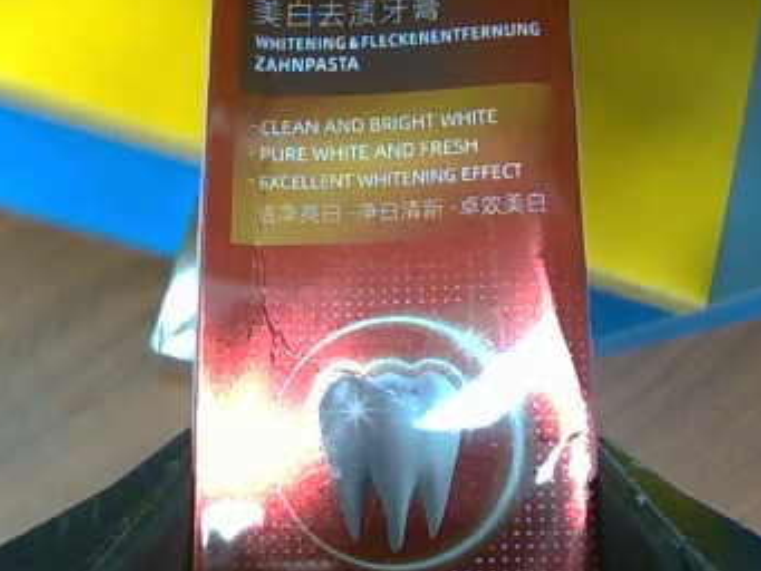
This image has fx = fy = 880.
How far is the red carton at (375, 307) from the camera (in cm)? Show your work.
True span ~ 5.2 cm
Opposite edges: (201, 307), (585, 307)
Span in the image = 585 - 201 = 384 px
Depth = focal length * true span / span in the image = 880 * 5.2 / 384 = 11.9 cm
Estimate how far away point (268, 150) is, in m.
0.125
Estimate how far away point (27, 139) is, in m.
0.323
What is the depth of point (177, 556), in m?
0.106
